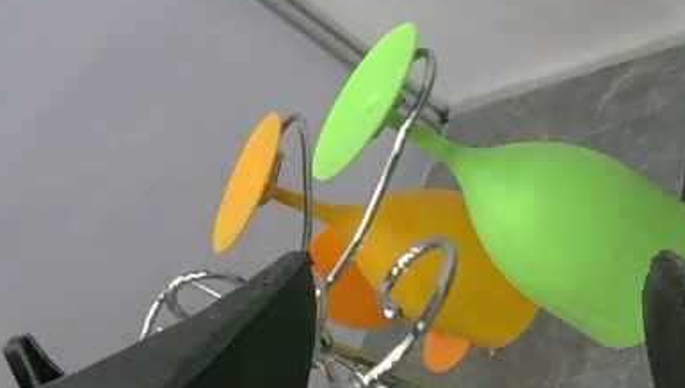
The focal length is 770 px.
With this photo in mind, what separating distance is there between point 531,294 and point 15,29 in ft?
2.230

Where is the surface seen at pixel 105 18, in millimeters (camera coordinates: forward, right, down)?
(887, -249, -190)

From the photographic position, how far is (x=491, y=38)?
88.3cm

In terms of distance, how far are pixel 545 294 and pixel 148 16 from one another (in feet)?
2.275

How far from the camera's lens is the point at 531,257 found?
32.5 cm

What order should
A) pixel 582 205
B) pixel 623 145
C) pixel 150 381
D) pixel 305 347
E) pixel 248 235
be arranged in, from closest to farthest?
pixel 150 381 → pixel 305 347 → pixel 582 205 → pixel 623 145 → pixel 248 235

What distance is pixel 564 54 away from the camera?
84.4 centimetres

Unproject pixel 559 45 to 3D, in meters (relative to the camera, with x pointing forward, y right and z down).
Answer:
(0.839, 0.245, -0.168)

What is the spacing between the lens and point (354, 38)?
1.009 m

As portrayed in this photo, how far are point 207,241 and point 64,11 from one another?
0.934 feet

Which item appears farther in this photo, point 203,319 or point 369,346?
point 369,346

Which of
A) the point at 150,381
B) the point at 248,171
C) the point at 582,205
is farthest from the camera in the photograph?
the point at 248,171

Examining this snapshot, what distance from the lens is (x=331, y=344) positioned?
1.059ft

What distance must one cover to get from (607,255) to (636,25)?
51.6 cm

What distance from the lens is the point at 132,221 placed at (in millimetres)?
880

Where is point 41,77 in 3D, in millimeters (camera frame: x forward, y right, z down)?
(850, -299, -120)

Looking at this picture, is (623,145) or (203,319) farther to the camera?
(623,145)

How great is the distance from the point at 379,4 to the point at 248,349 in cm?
84.7

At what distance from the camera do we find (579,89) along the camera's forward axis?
2.639ft

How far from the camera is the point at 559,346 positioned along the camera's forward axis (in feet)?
2.089

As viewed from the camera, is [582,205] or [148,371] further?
[582,205]

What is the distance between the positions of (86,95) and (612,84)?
553 mm

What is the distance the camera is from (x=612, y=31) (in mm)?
775
